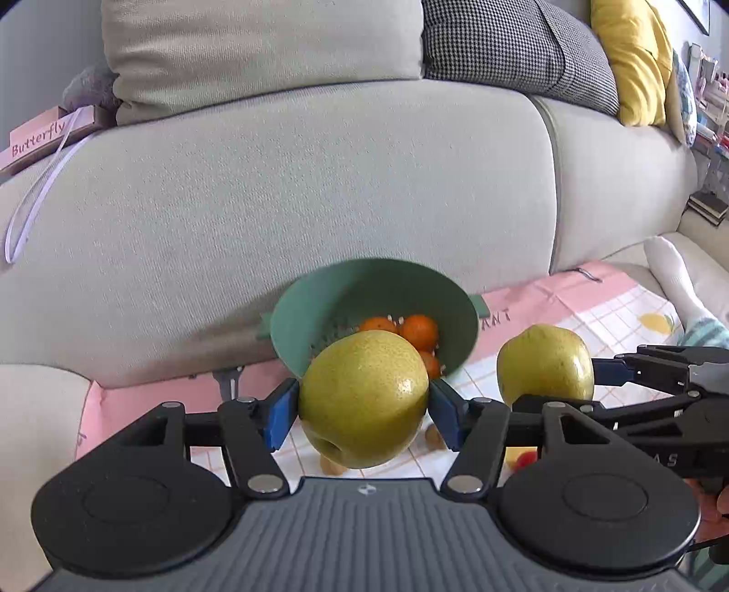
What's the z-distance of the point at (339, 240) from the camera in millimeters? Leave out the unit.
372
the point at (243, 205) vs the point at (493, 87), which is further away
point at (493, 87)
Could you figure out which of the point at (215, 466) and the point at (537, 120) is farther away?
point at (537, 120)
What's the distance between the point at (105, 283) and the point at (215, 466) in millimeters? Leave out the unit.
228
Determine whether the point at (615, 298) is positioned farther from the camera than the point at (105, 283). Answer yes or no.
Yes
